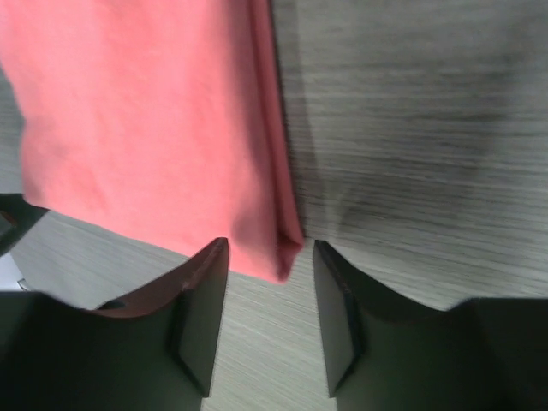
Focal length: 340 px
Operator: Say which is more distant from the camera: the point at column 478, row 218 or the point at column 533, row 89. Reply in plain English.
Robot: I'd go with the point at column 478, row 218.
Operator: please estimate depth for the point at column 50, row 212
Reply in plain English.
Robot: Maybe 37.9 cm.
Operator: Between the point at column 478, row 218 and the point at column 144, row 41, what's the distance? Reply in plain English.
Robot: About 15.7 cm apart.
Operator: How far is the point at column 144, row 41 from where the picture was taken? Reply in plain English.
Robot: About 15.2 cm from the camera.
